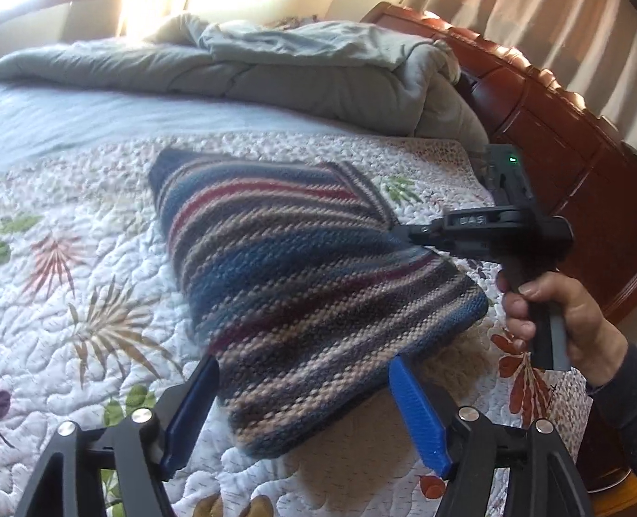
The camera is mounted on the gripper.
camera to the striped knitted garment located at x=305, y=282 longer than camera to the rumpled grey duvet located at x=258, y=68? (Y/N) N
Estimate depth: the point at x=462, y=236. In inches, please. 8.4in
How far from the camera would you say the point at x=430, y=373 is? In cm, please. 23.5cm
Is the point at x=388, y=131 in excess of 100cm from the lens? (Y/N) N
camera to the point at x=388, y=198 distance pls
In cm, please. 44.5cm
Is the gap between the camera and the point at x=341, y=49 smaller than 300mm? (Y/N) N
